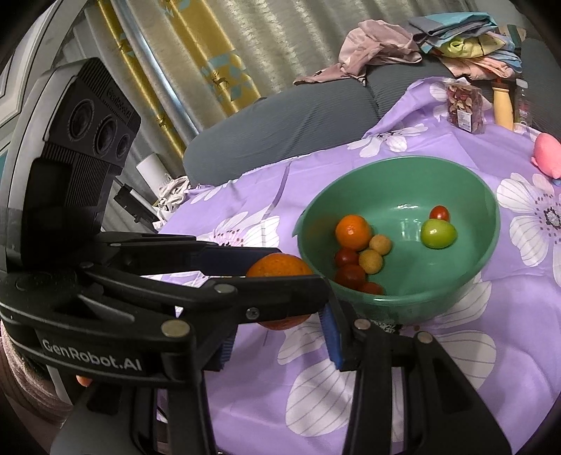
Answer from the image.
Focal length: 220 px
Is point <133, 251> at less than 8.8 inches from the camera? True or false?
true
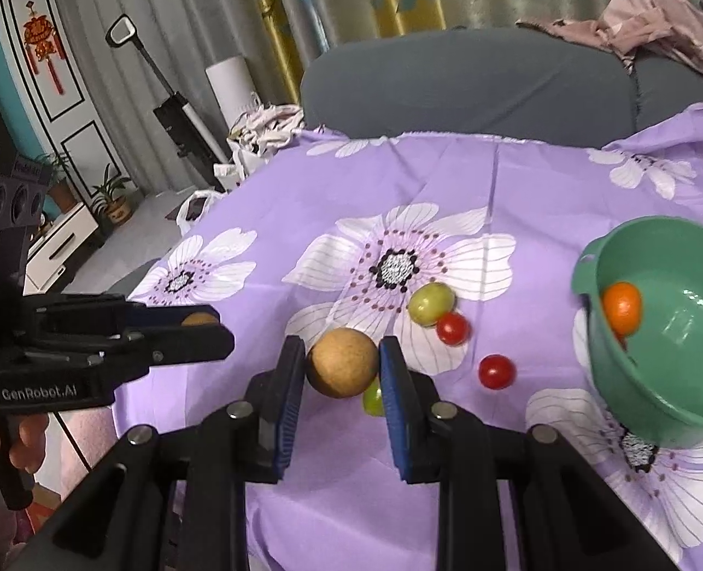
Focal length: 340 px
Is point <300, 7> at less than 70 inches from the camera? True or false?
true
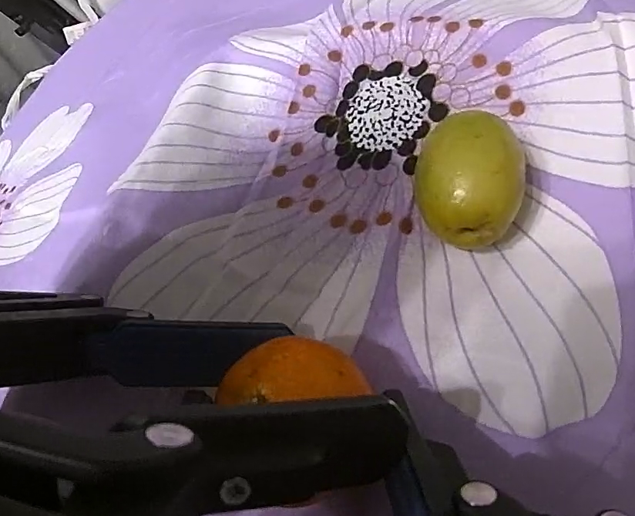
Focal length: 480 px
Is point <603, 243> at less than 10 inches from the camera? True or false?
true
